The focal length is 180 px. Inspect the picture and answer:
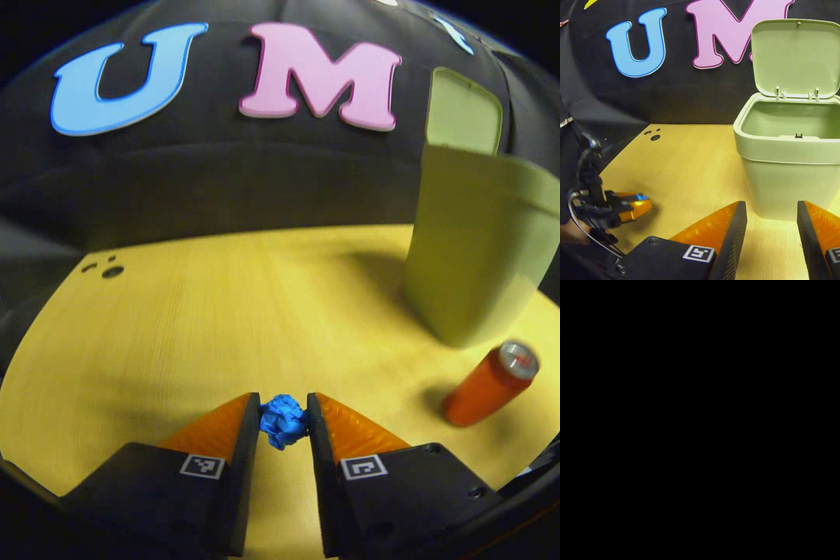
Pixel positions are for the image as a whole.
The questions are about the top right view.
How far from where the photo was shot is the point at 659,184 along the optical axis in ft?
1.992

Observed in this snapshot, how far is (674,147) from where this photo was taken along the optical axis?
30.80 inches

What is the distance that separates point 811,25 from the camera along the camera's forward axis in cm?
21.4

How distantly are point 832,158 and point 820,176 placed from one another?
4.9cm

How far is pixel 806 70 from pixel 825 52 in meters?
0.062

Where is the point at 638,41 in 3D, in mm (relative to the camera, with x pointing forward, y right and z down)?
(578, -291, -410)

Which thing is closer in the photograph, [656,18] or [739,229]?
[739,229]

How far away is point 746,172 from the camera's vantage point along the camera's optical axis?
0.958 feet

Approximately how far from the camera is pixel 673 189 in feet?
1.873

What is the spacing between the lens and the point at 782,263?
0.878ft

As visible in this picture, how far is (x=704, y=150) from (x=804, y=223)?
617mm

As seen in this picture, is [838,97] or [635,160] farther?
[635,160]

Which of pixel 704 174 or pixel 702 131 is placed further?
pixel 702 131

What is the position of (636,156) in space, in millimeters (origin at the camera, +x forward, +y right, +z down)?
(799, -306, 86)

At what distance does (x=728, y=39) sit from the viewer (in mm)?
489

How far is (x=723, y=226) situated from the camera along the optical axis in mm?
108

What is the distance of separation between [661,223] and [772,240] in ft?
0.990

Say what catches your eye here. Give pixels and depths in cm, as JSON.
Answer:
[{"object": "upright lid", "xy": [798, 56], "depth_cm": 27.6}, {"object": "bin", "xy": [798, 161], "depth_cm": 22.1}]
